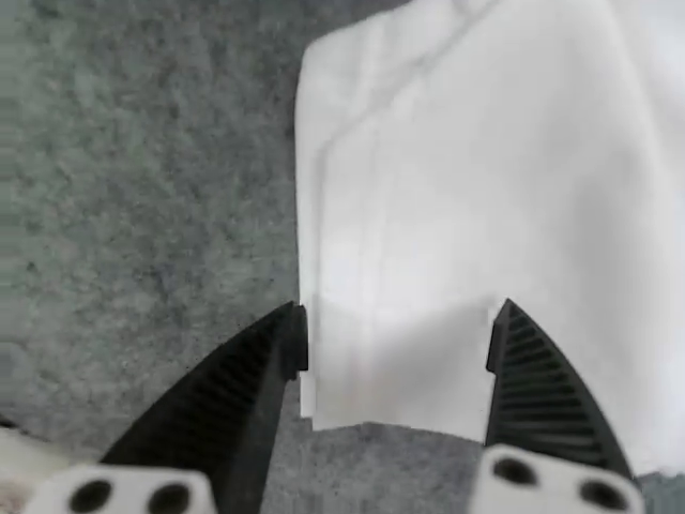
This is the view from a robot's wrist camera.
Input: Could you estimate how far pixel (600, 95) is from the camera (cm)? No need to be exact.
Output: 11 centimetres
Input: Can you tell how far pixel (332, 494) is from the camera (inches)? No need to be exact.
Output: 7 inches
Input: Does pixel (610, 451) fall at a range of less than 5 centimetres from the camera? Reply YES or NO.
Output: NO
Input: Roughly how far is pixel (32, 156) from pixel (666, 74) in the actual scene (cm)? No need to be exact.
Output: 15 centimetres
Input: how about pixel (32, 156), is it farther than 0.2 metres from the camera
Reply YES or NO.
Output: NO
